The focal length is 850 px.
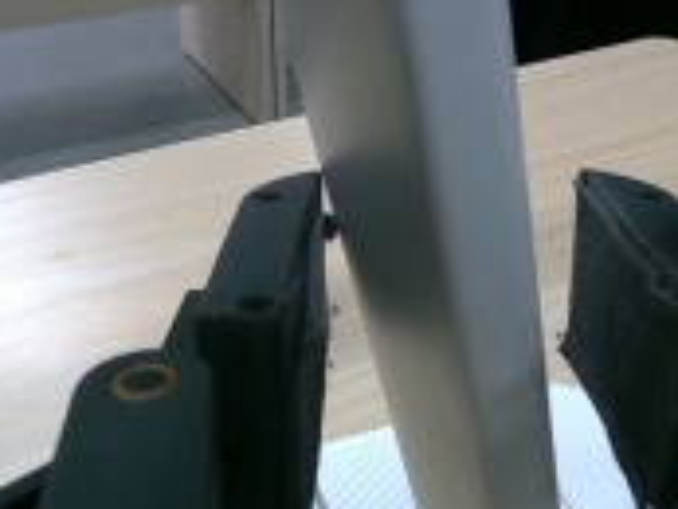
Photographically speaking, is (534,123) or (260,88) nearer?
(534,123)

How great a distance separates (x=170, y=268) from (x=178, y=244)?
0.020 metres

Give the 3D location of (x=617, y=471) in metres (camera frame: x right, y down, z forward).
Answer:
(0.096, 0.075, 0.295)

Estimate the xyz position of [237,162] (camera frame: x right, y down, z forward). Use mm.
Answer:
(-59, -55, 502)

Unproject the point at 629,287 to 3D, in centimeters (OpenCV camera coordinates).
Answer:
(3.0, 0.3, 8.6)

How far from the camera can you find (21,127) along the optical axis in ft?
6.427

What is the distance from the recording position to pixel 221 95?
210.6 centimetres

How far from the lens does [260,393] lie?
0.076 meters

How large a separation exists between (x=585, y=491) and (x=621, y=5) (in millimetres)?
1444

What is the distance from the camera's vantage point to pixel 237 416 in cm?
7.7

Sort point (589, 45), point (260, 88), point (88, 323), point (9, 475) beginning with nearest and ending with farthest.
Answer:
point (9, 475)
point (88, 323)
point (589, 45)
point (260, 88)

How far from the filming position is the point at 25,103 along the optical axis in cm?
205.9

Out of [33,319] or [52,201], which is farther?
[52,201]

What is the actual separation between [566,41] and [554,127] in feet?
3.765

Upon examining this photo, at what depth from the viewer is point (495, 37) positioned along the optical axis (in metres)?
0.062

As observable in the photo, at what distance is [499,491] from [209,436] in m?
0.035

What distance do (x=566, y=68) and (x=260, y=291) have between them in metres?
0.592

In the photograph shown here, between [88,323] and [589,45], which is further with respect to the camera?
[589,45]

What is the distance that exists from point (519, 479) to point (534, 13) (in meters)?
1.631

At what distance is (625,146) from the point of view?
0.522m

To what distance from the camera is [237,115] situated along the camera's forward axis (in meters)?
2.011

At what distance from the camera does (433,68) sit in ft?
0.206

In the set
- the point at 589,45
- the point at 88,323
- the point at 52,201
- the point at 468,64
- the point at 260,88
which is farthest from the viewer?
the point at 260,88
